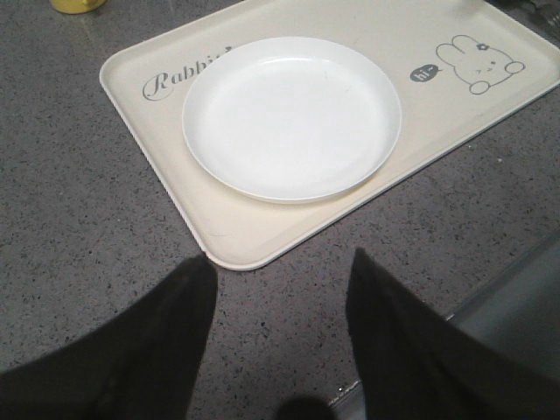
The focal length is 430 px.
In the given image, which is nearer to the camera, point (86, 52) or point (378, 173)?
point (378, 173)

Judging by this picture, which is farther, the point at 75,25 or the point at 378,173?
the point at 75,25

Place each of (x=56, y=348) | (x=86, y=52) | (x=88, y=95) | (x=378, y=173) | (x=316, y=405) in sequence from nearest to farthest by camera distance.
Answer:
(x=316, y=405), (x=56, y=348), (x=378, y=173), (x=88, y=95), (x=86, y=52)

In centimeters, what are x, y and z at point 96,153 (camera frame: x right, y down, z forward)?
(-15.6, -3.1, 36.6)

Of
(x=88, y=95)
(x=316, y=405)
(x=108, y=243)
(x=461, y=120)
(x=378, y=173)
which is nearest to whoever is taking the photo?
(x=316, y=405)

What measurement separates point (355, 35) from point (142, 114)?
0.733ft

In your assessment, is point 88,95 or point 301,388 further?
point 88,95

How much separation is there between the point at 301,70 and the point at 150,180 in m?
0.175

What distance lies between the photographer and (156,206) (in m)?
0.335

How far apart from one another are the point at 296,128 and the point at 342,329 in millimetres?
173

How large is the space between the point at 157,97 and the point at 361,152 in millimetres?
193

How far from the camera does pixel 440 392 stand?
7.0cm

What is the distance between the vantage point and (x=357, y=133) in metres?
0.365

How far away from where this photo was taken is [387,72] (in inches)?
15.91

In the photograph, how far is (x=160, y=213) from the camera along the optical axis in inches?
13.06

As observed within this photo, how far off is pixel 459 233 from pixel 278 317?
0.144 metres

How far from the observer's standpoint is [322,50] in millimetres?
414

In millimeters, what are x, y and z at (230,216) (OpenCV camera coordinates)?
(-38, 20, 327)

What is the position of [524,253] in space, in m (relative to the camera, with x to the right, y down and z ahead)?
(0.170, 0.044, 0.302)

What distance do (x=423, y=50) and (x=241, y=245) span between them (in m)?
0.264

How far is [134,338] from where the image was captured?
7.8 cm

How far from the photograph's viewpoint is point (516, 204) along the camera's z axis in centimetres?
32.3

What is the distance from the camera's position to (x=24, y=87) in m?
0.414
